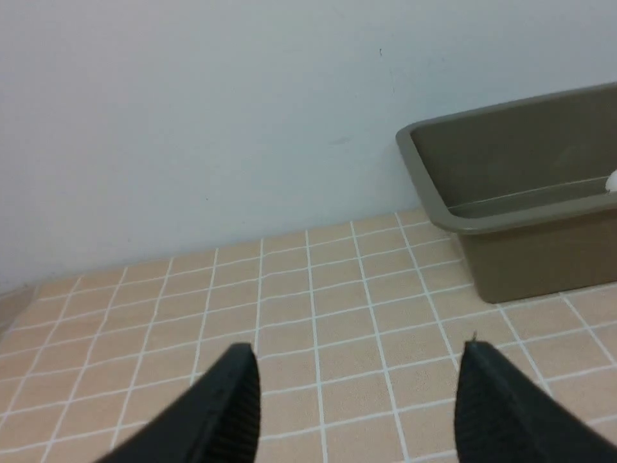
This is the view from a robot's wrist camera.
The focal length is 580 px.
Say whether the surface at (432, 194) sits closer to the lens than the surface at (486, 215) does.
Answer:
yes
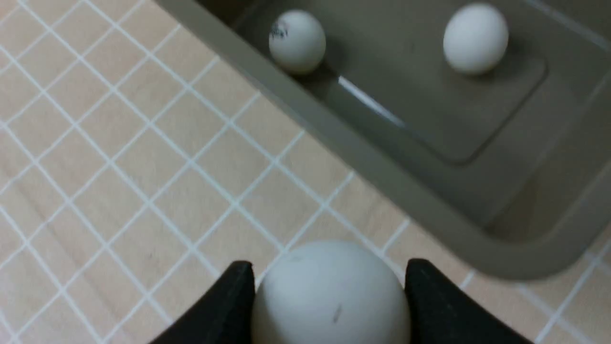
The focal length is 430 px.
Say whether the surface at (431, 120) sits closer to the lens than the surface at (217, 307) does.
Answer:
no
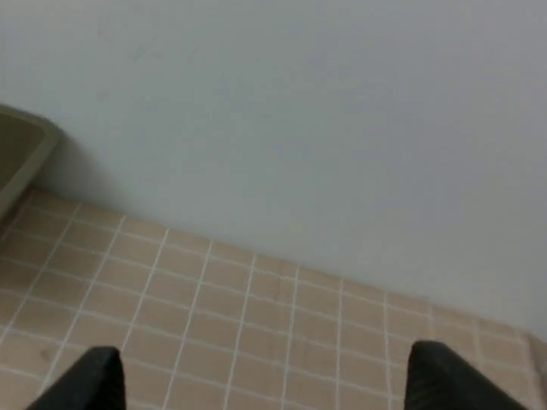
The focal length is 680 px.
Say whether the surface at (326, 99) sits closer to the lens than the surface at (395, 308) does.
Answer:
yes
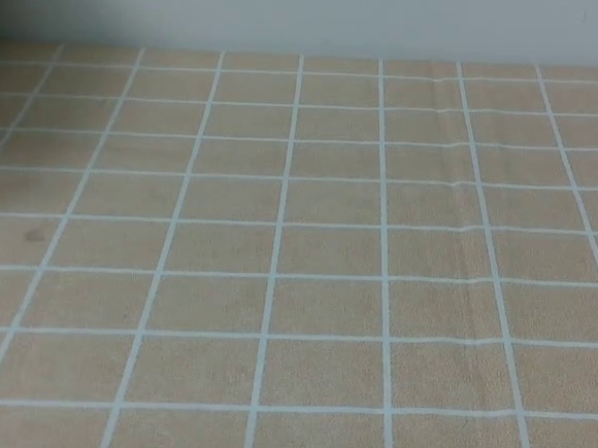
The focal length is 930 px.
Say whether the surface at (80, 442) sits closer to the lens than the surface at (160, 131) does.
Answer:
yes
